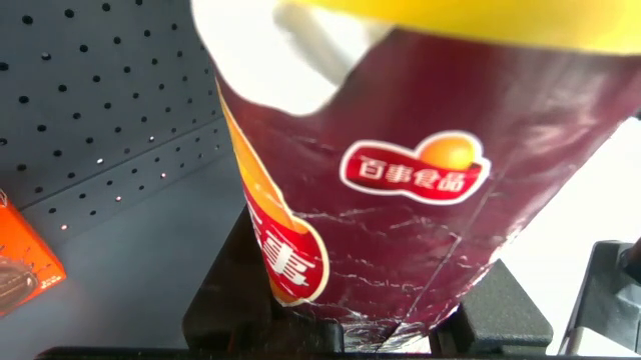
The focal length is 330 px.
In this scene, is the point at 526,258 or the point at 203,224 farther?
the point at 526,258

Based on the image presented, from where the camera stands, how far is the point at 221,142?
402mm

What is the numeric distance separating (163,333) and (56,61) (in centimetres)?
21.8

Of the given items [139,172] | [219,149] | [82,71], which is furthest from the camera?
[219,149]

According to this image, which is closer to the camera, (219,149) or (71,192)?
(71,192)

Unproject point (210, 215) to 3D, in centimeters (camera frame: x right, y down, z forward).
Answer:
(-11.4, 3.3, 34.4)

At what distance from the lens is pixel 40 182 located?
0.859 ft

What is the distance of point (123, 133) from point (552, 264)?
55.9 cm

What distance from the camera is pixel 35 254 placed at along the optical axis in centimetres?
24.6

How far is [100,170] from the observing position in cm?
29.7

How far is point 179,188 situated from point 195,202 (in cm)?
3.0

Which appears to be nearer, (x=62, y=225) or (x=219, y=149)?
(x=62, y=225)

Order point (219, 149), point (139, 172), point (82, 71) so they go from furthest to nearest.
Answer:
point (219, 149) → point (139, 172) → point (82, 71)

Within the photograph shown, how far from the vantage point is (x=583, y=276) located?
0.460 m

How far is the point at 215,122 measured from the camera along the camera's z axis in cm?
37.8

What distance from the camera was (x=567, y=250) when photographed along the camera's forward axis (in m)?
0.482

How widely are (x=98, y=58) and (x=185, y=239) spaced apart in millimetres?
171

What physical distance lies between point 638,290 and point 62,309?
65.9 centimetres

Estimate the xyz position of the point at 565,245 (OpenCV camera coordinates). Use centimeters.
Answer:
(37.0, 9.3, 48.7)

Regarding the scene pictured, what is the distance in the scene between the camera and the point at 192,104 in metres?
0.339

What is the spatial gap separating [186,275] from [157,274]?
25 mm

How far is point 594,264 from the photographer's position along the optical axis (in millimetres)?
469

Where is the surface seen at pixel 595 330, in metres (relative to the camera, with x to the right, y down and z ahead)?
(0.349, 0.186, 0.409)
